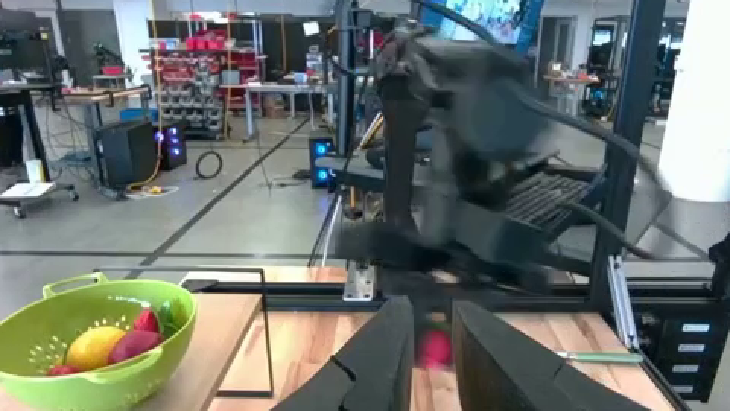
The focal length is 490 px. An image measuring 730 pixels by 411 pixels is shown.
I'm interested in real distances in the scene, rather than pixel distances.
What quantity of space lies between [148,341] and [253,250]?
7.520ft

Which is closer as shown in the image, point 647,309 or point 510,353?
point 510,353

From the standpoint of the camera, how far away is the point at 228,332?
1.771ft

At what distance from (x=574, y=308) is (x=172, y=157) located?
12.853 ft

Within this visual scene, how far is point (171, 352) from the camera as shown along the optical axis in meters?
0.382

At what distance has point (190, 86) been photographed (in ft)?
14.250

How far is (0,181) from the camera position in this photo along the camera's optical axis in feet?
11.603

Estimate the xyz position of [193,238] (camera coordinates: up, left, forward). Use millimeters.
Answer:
(-187, 957, 2802)

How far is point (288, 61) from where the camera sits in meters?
4.488

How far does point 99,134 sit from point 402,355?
12.809ft

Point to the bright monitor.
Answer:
(487,3)

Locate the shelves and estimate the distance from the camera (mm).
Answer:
[201,90], 4369 mm

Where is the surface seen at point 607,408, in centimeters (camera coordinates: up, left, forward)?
(-2.5, -3.0, 5.8)

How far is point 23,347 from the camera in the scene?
1.319 feet

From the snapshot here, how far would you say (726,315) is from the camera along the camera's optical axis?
75.2 centimetres

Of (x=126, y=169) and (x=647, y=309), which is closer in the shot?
(x=647, y=309)

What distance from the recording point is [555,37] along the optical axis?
397.5 cm

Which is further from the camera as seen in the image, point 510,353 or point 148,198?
point 148,198

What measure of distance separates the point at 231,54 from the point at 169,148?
1017 mm
